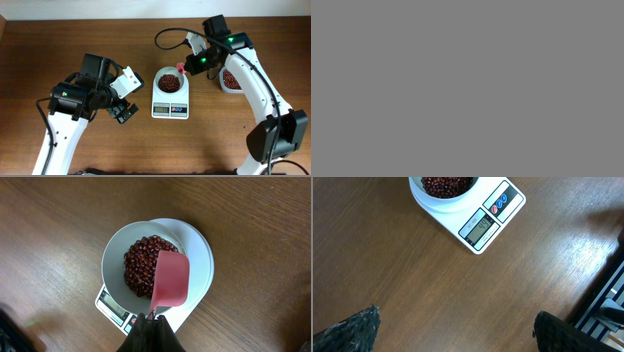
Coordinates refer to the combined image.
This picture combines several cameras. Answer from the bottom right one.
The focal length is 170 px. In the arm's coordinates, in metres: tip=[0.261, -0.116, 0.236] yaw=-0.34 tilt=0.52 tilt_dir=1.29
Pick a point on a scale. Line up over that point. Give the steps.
Scale: at (467, 218)
Where the gripper would land: (463, 283)
Gap right in the image: about 0.007 m
Gap up in the image: about 0.129 m
Image right, in the arm's axes = (cos(yaw), sin(yaw)) = (cos(-0.34), sin(-0.34)) = (0.943, -0.333)
Image up, in the arm's axes = (-sin(yaw), cos(yaw)) = (0.333, 0.943)
Move = gap right * image right + gap up * image up = 0.007 * (0.943, -0.333) + 0.129 * (0.333, 0.943) = (0.050, 0.119) m
New position = tip + move = (0.261, -0.116) + (0.050, 0.119) = (0.311, 0.003) m
Length of the move = sqrt(0.050^2 + 0.119^2) = 0.129 m
Lined up to begin with (within 0.02 m)? 0.129 >= 0.02, so no
